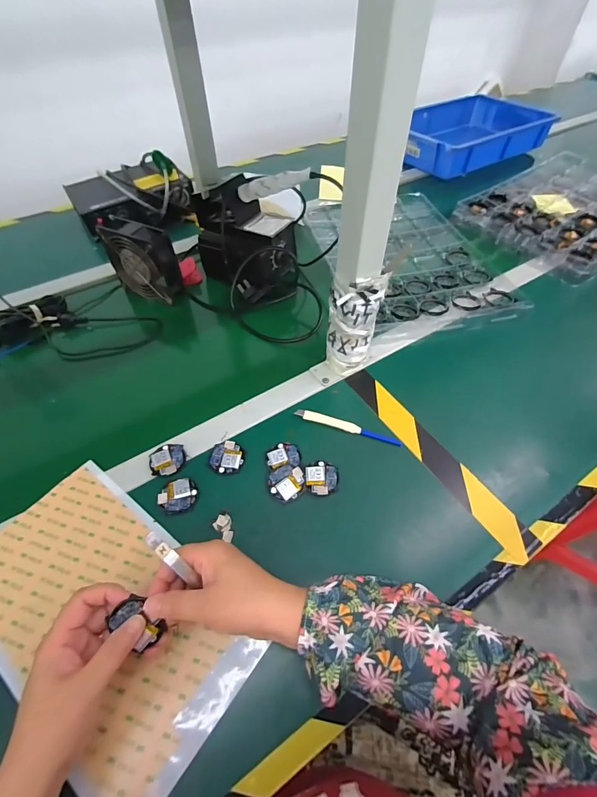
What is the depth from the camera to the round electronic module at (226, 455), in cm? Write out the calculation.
Edges: (209, 458), (244, 457)
Actual size parallel to the image plane ~ 4.4 cm
Apparent size = sqrt((244 - 209)**2 + (458 - 457)**2) = 35 px
Focal length ~ 360 px
Depth = focal length * actual size / apparent size = 360 * 4.4 / 35 = 45.3 cm
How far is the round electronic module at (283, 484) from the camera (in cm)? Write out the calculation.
Edges: (286, 465), (286, 503)
Actual size parallel to the image plane ~ 4.4 cm
Apparent size = 503 - 465 = 38 px
Depth = focal length * actual size / apparent size = 360 * 4.4 / 38 = 41.7 cm
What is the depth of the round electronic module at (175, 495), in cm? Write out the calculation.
Edges: (157, 496), (197, 496)
Actual size parallel to the image plane ~ 4.7 cm
Apparent size = 197 - 157 = 40 px
Depth = focal length * actual size / apparent size = 360 * 4.7 / 40 = 42.3 cm
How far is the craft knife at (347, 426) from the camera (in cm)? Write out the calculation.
Edges: (295, 412), (401, 442)
Actual size parallel to the image plane ~ 14.6 cm
Apparent size = sqrt((401 - 295)**2 + (442 - 412)**2) = 110 px
Depth = focal length * actual size / apparent size = 360 * 14.6 / 110 = 47.8 cm
